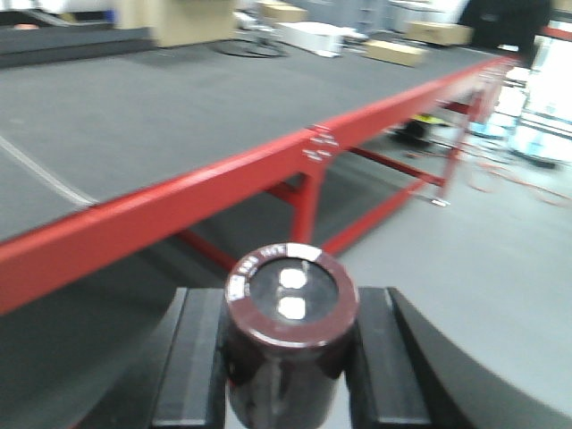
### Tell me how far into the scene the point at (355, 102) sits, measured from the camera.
Depth: 1.39 m.

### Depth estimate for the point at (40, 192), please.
Depth: 0.73 m.

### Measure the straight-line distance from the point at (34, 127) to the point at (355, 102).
Approximately 0.88 m.

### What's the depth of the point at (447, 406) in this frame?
Approximately 0.07 m.

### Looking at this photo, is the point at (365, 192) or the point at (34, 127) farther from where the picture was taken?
It would be the point at (365, 192).

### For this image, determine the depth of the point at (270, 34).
1.42 m.

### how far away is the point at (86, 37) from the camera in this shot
Maybe 1.36 m.

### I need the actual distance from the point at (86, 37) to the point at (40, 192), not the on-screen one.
Just about 0.83 m.

